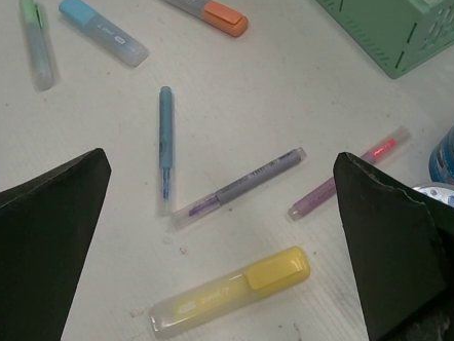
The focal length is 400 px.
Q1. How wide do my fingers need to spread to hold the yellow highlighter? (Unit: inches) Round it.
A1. 1 inch

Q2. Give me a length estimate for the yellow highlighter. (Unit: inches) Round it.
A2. 5 inches

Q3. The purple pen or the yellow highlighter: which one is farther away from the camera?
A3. the purple pen

